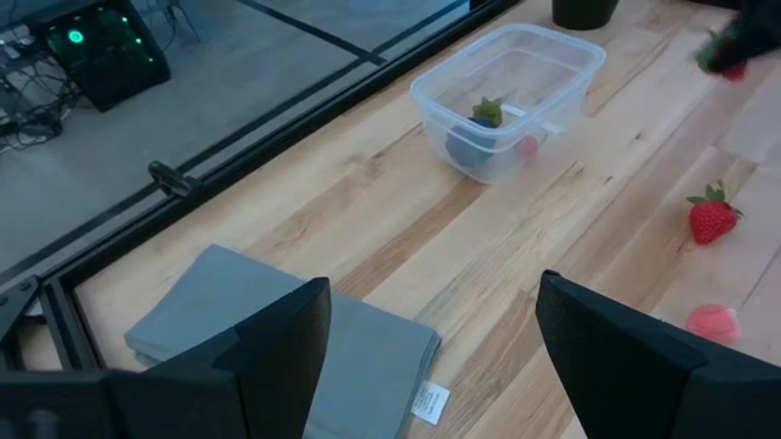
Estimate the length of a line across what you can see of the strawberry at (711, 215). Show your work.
Real size ≈ 3.5 cm
Edges: (701, 197), (723, 235)
Apparent size = √((723 − 701)² + (235 − 197)²) = 44 px
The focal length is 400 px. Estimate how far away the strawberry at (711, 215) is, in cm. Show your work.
Depth = focal length × real size ÷ apparent size = 400 × 3.5 ÷ 44 = 31.8 cm
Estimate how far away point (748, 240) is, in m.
0.327
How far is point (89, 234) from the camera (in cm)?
169.0
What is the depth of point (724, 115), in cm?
42.3
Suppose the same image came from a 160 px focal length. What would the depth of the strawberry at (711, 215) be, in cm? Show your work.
Depth = focal length × real size ÷ apparent size = 160 × 3.5 ÷ 44 = 12.7 cm
